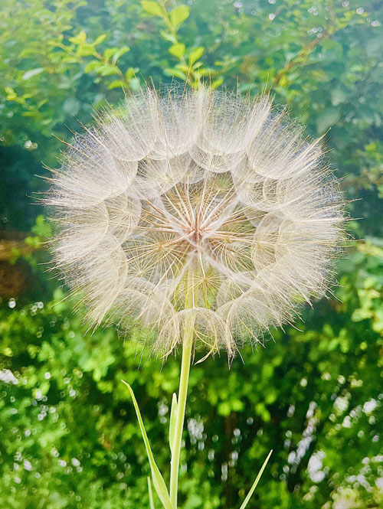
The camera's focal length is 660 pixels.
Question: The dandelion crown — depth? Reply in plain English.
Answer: Roughly 195 millimeters from the viewpoint.

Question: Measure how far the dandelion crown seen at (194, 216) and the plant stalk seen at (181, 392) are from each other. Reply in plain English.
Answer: My estimate is 53 millimeters.

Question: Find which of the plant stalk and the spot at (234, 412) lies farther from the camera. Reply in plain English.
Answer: I'd go with the spot at (234, 412).

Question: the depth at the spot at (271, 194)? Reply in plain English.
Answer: Somewhere near 196 millimeters.

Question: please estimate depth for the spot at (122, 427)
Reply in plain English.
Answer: 231 millimeters from the camera.

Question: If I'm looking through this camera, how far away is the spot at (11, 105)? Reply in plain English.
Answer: The camera is 232 millimeters from the spot at (11, 105).

